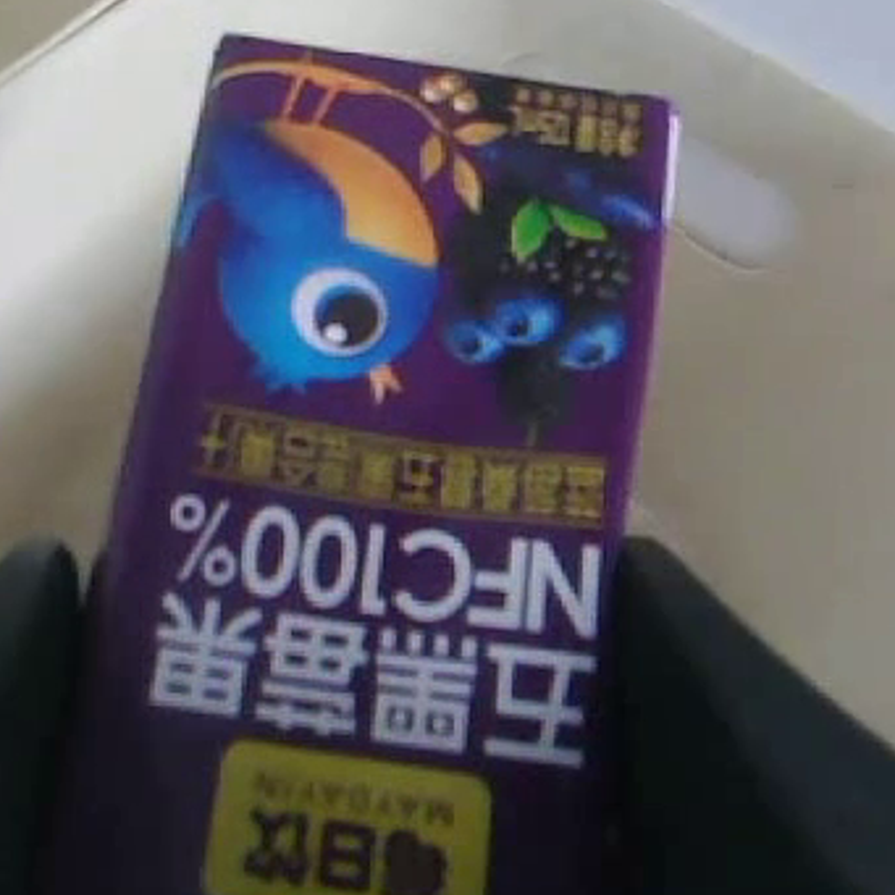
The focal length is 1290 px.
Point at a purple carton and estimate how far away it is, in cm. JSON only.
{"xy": [339, 754], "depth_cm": 8.8}
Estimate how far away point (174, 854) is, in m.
0.069
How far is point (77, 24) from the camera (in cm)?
23.6
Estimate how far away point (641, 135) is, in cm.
11.1
